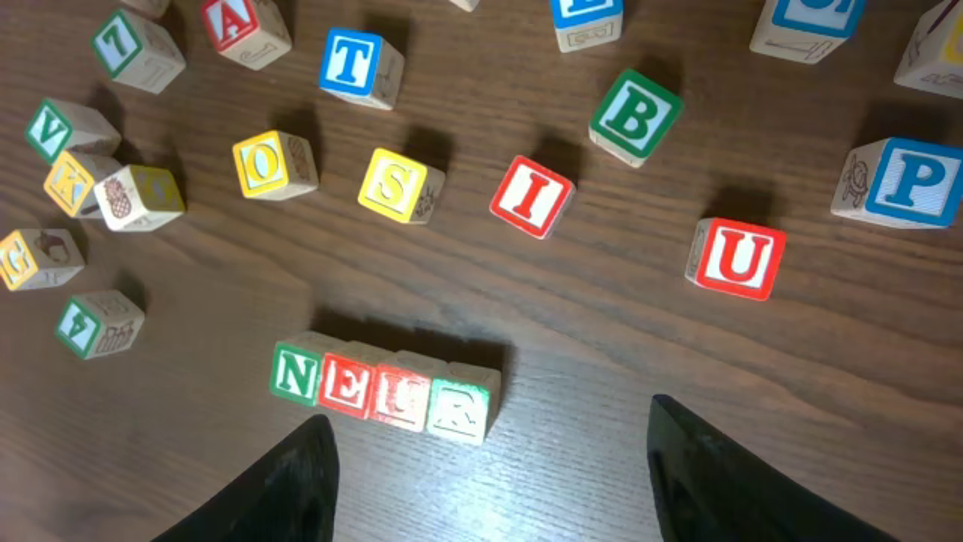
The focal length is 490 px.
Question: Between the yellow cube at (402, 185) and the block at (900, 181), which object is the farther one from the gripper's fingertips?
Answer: the block

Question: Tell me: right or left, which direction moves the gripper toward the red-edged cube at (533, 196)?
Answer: right

